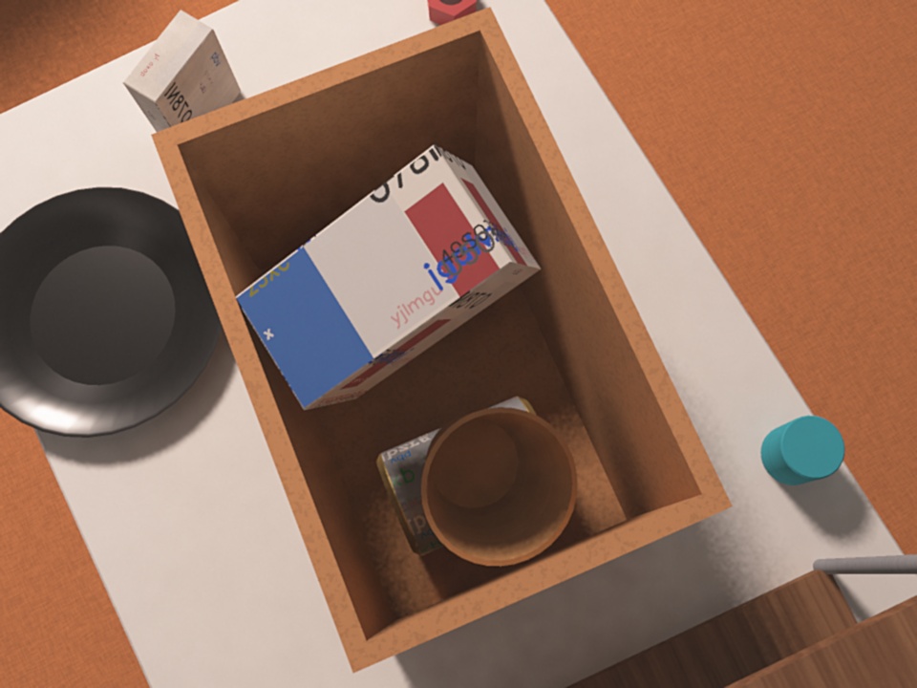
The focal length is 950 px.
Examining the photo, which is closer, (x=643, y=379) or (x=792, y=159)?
(x=643, y=379)

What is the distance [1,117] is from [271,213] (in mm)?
281

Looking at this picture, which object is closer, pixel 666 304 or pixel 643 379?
pixel 643 379

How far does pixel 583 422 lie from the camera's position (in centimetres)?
69.3

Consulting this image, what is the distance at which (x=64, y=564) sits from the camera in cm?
151.6

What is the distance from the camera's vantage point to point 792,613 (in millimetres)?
652

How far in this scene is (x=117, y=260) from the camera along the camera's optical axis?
0.724m

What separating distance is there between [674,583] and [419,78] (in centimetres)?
38.6

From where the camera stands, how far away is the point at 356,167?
0.627m

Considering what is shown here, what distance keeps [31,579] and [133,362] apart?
984mm

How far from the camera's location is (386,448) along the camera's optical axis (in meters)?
0.691

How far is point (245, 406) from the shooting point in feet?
2.302

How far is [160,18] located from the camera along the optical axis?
5.734 feet

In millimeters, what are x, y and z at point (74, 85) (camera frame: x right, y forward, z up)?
(-308, 764, 207)

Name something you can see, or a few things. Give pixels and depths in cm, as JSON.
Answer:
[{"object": "box", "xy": [386, 280], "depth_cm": 46.8}, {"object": "cylinder", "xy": [802, 450], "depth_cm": 64.7}]

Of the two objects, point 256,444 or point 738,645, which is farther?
point 256,444

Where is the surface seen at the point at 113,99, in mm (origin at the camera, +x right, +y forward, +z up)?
(-276, 761, 195)

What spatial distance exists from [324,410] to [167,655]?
0.200 meters
